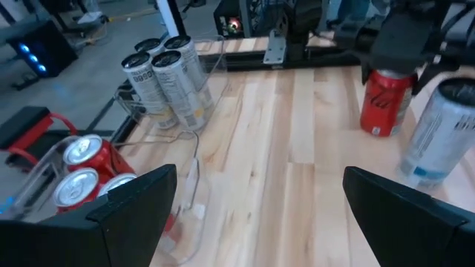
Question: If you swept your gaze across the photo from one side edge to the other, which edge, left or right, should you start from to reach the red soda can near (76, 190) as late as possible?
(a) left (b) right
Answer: (b)

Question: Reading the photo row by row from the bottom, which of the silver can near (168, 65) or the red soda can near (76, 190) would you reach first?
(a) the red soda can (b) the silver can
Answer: (a)

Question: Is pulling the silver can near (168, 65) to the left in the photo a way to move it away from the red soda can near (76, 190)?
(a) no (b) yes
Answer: (a)

